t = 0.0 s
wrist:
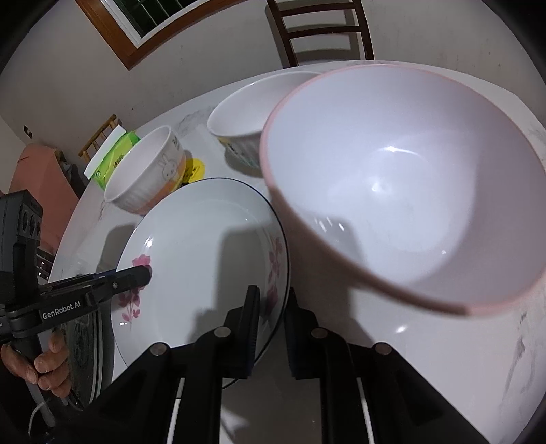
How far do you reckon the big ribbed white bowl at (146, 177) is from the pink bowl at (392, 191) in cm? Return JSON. {"estimate_cm": 21.4}
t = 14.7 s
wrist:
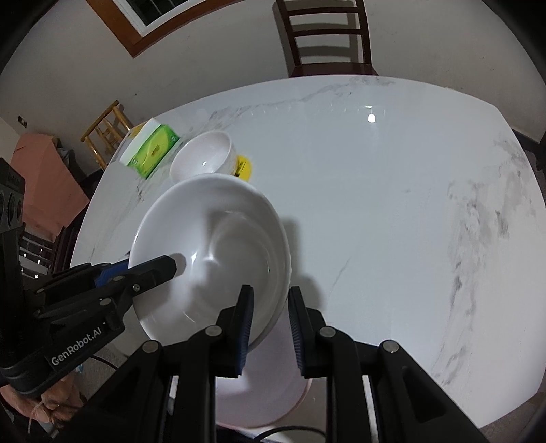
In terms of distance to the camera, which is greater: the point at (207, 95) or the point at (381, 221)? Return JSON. {"estimate": "point at (207, 95)"}
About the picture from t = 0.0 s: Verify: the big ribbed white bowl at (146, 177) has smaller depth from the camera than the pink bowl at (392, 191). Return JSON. {"estimate": false}
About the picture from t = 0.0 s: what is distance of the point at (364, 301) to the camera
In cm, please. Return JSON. {"estimate_cm": 11.3}
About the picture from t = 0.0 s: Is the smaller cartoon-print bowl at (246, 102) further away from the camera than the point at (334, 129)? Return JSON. {"estimate": true}
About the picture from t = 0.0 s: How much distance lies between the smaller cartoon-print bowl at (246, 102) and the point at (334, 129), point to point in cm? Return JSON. {"estimate_cm": 12.0}
